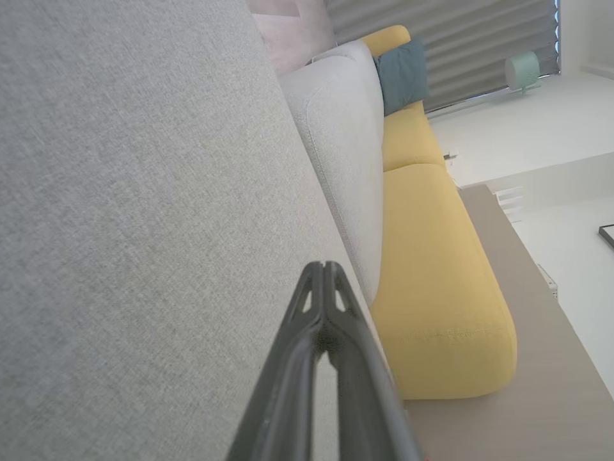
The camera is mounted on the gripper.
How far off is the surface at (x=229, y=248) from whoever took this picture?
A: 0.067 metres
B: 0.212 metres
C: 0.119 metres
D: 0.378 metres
B
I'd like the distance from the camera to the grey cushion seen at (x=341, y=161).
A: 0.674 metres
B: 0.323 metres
A
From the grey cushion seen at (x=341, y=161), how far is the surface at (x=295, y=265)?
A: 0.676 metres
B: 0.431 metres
B
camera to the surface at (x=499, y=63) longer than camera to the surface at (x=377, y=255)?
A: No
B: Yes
B
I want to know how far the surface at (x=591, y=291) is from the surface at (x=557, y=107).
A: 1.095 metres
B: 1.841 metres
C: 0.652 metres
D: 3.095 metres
B
